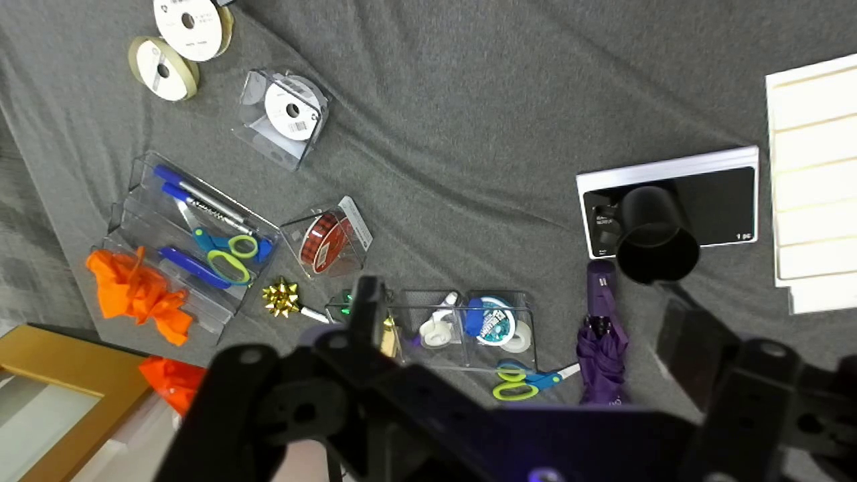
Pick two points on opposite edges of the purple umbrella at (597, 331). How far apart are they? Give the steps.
True span: about 6.6 cm
Endpoints: (578, 331), (624, 333)
Apparent span = sqrt((624 - 578)^2 + (333 - 331)^2) = 46 px
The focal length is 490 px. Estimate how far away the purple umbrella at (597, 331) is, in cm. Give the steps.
Depth = focal length * true span / apparent span = 490 * 6.6 / 46 = 70.3 cm
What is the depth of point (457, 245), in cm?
74.5
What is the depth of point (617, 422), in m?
0.09
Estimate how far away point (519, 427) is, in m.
0.08
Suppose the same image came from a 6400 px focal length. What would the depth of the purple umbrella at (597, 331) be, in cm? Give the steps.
Depth = focal length * true span / apparent span = 6400 * 6.6 / 46 = 918.3 cm
